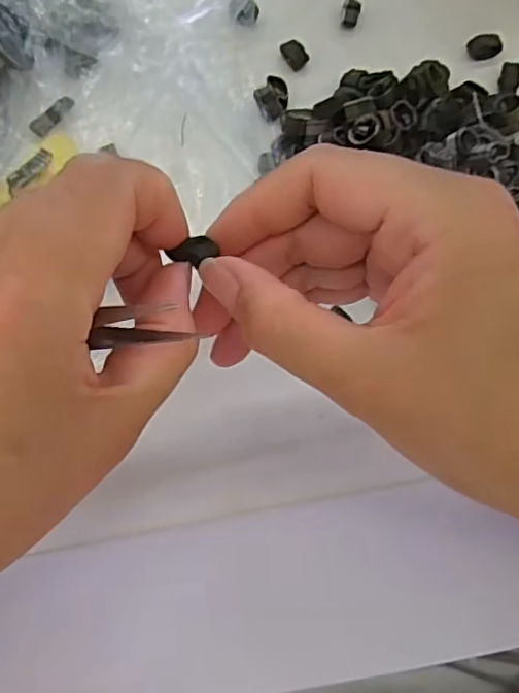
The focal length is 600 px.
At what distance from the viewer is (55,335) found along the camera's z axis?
0.482ft

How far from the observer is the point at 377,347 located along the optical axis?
187 mm

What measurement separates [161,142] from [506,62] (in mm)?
204

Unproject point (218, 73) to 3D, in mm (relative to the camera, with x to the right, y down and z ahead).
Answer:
(-25, -156, 362)

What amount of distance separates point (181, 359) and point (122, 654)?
15.6 cm

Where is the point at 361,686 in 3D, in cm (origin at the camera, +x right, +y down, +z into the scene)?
(7.1, 23.8, 41.2)

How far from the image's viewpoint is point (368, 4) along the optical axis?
387mm

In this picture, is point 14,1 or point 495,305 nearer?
point 495,305

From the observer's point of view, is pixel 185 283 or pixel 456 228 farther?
pixel 185 283

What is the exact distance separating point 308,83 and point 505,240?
230mm

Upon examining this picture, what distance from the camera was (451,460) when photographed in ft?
0.636

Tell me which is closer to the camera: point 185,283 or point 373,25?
point 185,283

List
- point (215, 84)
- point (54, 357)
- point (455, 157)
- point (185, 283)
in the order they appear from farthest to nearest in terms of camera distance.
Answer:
point (215, 84) > point (455, 157) > point (185, 283) > point (54, 357)

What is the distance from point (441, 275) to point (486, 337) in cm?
2.2

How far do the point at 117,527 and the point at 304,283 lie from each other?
5.58 inches

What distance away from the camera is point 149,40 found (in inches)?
12.49

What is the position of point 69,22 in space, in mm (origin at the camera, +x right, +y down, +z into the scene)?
(-100, -167, 320)

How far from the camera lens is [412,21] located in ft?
1.267

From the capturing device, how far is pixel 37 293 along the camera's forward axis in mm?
143

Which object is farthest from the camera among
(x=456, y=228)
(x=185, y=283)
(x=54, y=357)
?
(x=185, y=283)

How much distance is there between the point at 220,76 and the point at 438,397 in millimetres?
257

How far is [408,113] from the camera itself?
1.097 ft

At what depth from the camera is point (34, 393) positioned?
148 mm
